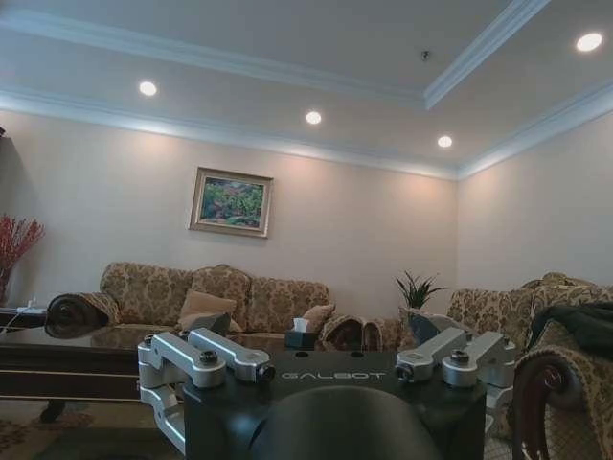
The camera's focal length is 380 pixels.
The spot at pixel <595, 382> lies at roughly 118 cm from the camera.
The camera is separated from the spot at pixel <291, 71> by 305 cm.
Checking the spot at pixel <292, 100> against the spot at pixel <344, 179>, the farther from the camera turns out to be the spot at pixel <344, 179>.
A string stretched from the spot at pixel <278, 266> to the spot at pixel <595, 382> would measure 285 cm.
The spot at pixel <497, 232> has a depth from the camera of 370 cm.
The straight-line distance between the spot at pixel <291, 71> and the spot at pixel <595, 435> is 289 cm.
The camera depth at the spot at pixel <595, 435> is 116 cm.
